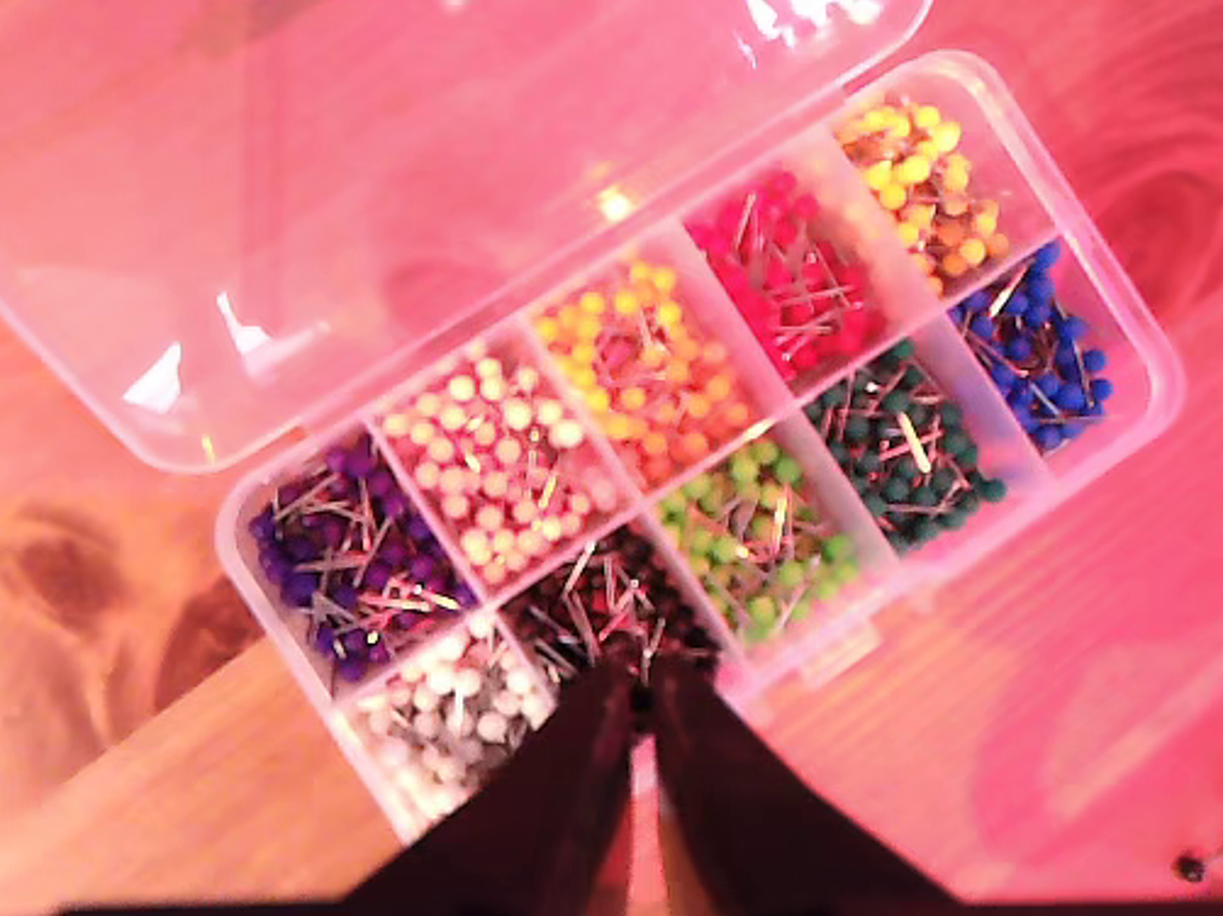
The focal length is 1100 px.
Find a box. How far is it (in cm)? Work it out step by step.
Position in the image: (271, 127)
Edges: (134, 452), (912, 33)
Size in pixels = √((912 - 134)² + (452 - 33)²) = 884 px
Actual size ≈ 13.1 cm
Distance from the camera = focal length · actual size / size in pixels = 1100 · 13.1 / 884 = 16.3 cm
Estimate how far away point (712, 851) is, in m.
0.089
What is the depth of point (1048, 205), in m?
0.160
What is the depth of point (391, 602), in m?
0.152
